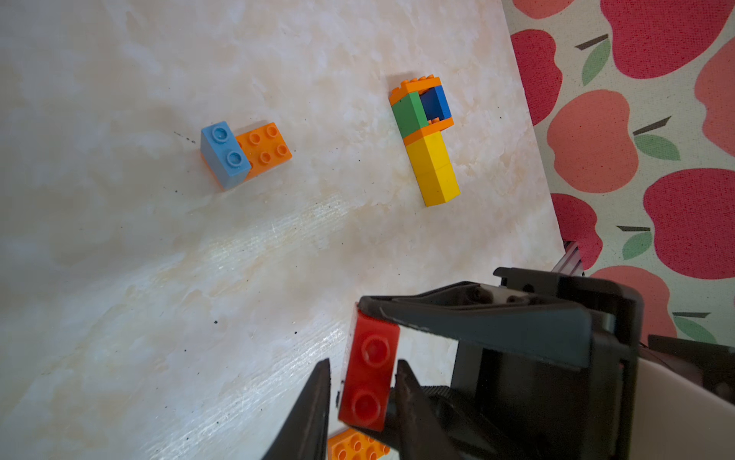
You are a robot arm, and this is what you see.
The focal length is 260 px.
Input: What distance separates the red brick at (370, 379) from the light blue brick at (225, 154)? Reply in plain English.
Output: ~15.2 cm
Input: depth of the red brick at (370, 379)
Reply in plain English.
Output: It's roughly 8.4 cm from the lens.
Input: what depth is the green brick at (410, 114) at
Reply in plain English.
Output: I'd say 29.9 cm.
Input: Measure the orange plate at (265, 148) to the green brick at (410, 114), straight line. Reply in plain English.
Output: I get 17.2 cm.
Input: Estimate how far from the lens pixel (490, 207) is. Reply in plain English.
Output: Approximately 41.1 cm.
